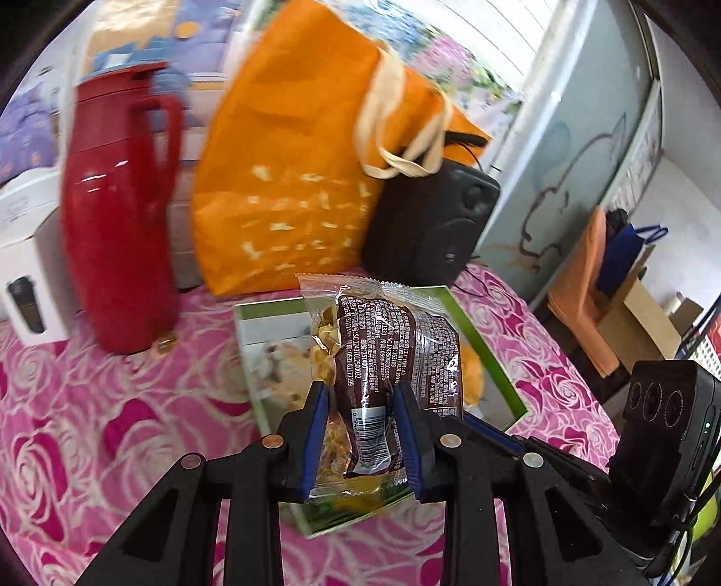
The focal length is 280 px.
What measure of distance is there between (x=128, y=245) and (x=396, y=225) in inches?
12.67

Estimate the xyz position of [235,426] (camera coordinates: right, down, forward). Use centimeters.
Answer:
(-12.1, 10.5, 23.1)

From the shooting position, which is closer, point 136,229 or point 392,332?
point 392,332

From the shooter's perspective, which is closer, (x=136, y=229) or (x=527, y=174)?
(x=136, y=229)

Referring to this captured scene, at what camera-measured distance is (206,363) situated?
0.855 feet

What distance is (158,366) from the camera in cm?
23.5

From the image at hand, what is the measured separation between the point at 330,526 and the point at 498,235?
0.717m

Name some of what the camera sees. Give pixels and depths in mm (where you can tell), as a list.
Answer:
- black speaker (432, 220): 312 mm
- brown-and-clear snack packet (383, 352)
- green-rimmed box (479, 344)
- pink rose-patterned cloth (112, 405)

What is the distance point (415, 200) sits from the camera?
32.0 cm

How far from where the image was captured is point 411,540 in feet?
0.658

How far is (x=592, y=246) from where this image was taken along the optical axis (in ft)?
2.360

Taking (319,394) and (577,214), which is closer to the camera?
(319,394)

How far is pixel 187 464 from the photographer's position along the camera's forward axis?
0.060 metres

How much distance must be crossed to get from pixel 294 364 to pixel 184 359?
13.3cm

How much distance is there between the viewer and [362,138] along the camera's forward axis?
24.3 cm

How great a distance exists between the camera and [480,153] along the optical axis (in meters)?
0.370

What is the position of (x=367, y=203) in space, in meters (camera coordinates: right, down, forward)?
(0.007, -0.154, 0.357)

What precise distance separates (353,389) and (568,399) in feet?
1.724
